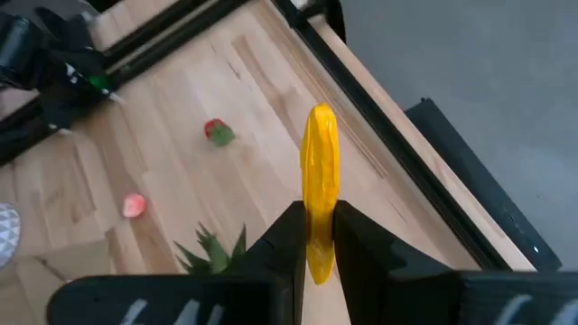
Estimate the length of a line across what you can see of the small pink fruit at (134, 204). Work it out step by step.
Physical size ~ 3.3 cm
Edge pixels: (134, 193), (134, 217)
Size in pixels = 217 - 193 = 24 px
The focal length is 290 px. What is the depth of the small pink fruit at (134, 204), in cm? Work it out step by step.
Depth = focal length * physical size / size in pixels = 290 * 3.3 / 24 = 39.9 cm
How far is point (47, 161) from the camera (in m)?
0.494
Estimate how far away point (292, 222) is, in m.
0.085
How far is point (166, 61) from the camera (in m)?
0.501
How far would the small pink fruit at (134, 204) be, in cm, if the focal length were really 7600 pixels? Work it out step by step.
Depth = focal length * physical size / size in pixels = 7600 * 3.3 / 24 = 1045.0 cm
